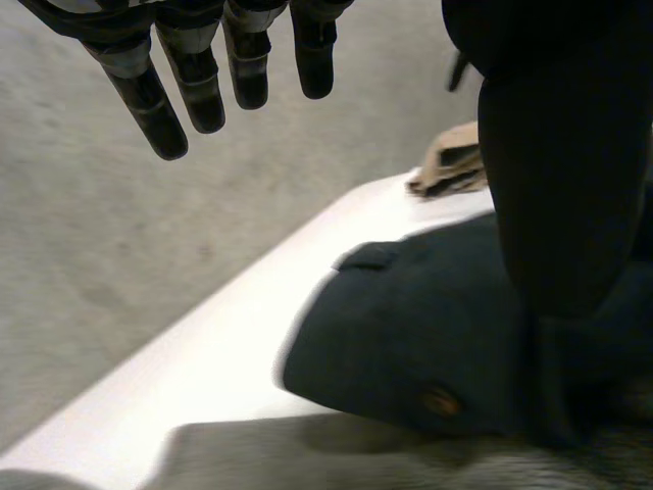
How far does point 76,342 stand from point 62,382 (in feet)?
0.183

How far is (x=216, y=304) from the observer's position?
66.1 cm

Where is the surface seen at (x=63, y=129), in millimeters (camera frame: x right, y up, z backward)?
(-389, 176, -585)

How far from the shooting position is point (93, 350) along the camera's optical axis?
23.20 inches

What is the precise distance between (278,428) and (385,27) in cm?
117.3

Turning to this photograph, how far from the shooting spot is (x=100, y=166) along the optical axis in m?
0.614

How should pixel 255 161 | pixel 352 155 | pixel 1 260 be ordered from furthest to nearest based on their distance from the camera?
1. pixel 352 155
2. pixel 255 161
3. pixel 1 260

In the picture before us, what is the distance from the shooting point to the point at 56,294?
564mm

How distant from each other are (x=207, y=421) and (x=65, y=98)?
0.524 metres

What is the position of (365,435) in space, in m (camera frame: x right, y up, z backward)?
(0.025, -0.121, -0.258)

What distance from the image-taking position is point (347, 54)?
3.376 feet

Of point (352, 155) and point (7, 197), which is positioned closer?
point (7, 197)

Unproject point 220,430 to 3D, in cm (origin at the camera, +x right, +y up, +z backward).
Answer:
(-8.7, -14.9, -32.6)

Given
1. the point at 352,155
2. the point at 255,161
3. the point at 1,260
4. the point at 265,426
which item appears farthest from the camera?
the point at 352,155

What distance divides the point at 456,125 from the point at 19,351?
4.438 ft

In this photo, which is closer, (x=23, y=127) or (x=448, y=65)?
(x=23, y=127)

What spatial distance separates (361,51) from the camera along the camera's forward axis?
3.519 ft

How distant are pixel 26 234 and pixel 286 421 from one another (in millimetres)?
476

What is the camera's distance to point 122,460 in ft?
1.193

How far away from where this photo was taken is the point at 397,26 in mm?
1195

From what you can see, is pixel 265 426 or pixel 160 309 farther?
pixel 160 309

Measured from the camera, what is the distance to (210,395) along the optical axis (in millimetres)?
399

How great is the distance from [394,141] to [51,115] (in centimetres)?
82.6
